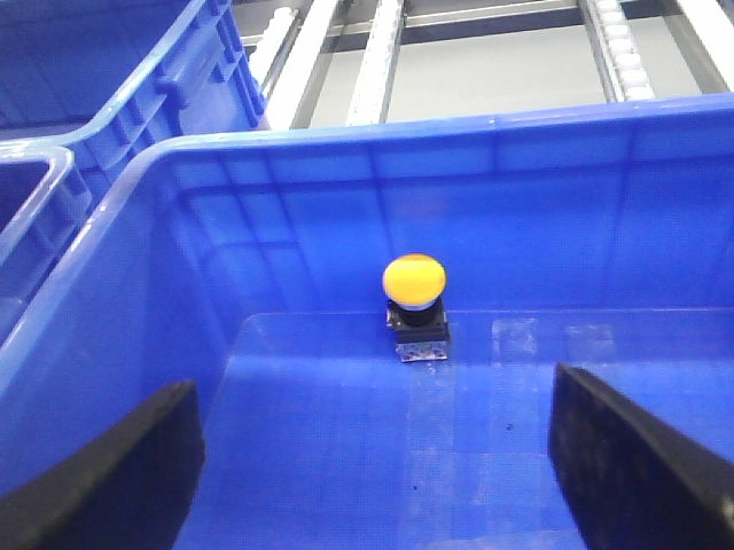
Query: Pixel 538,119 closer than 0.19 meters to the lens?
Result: No.
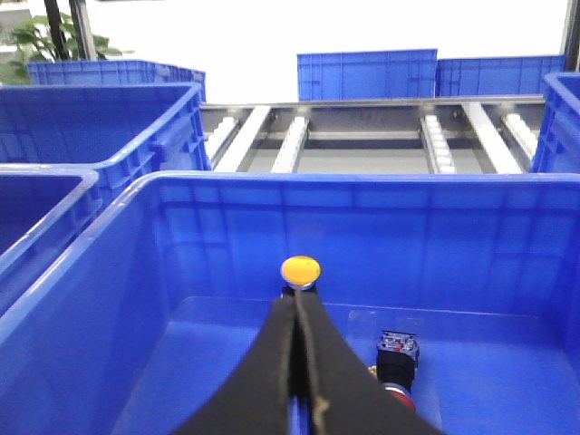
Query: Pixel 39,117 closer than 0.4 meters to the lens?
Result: No.
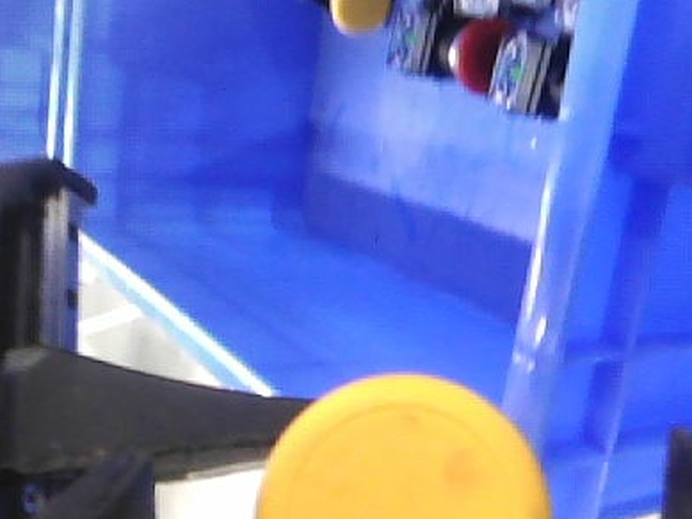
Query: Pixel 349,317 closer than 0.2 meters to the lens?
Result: No.
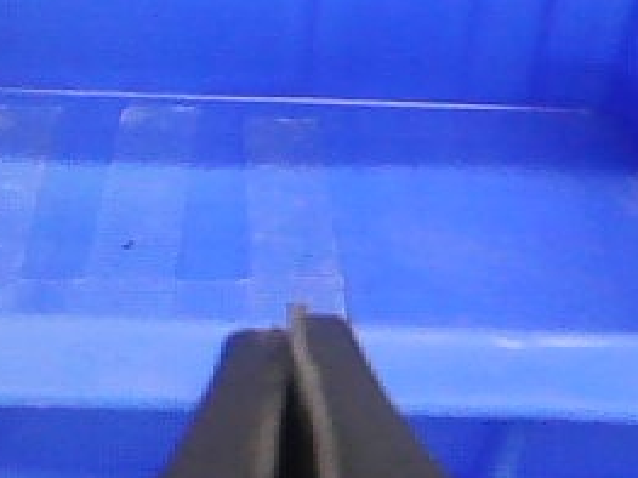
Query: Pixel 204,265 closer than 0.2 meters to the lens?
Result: No.
